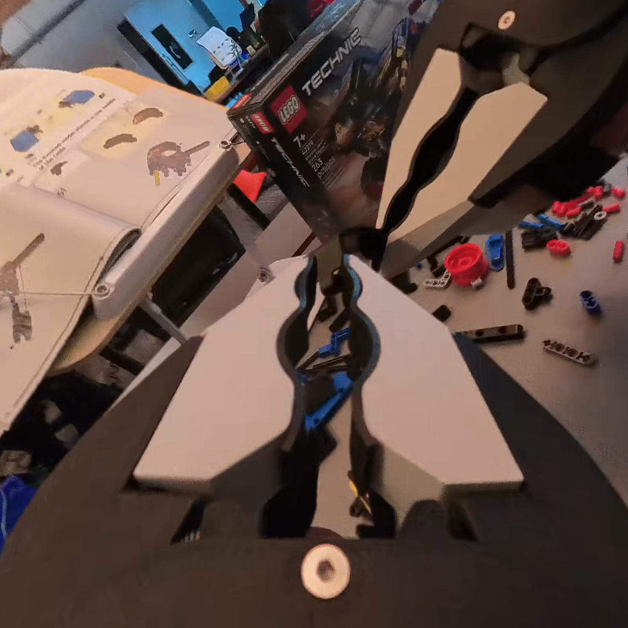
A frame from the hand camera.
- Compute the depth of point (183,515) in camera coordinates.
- 6.1 centimeters.
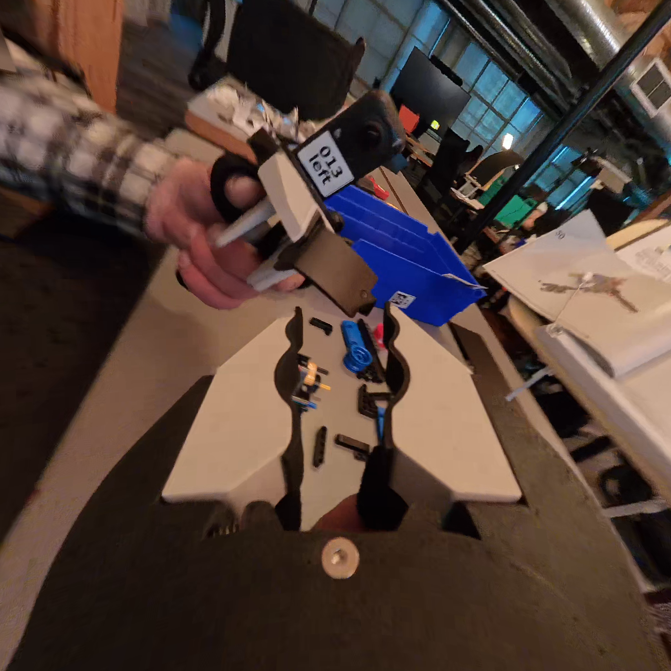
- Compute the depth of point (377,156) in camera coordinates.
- 24.2 centimeters.
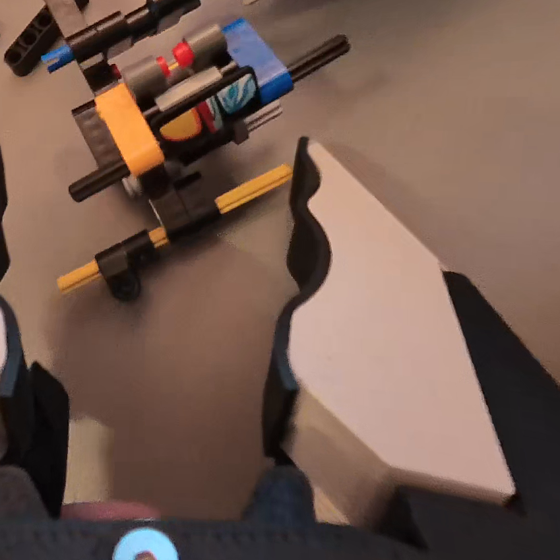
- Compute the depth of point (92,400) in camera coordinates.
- 15.0 centimeters.
